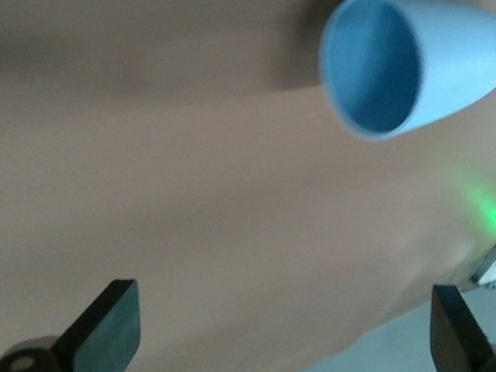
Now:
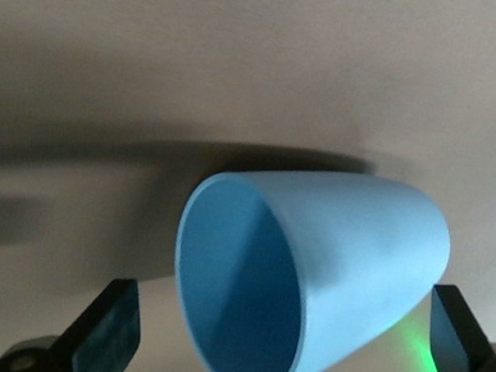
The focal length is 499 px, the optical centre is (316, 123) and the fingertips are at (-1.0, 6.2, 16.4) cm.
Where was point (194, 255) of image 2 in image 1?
[340, 49]
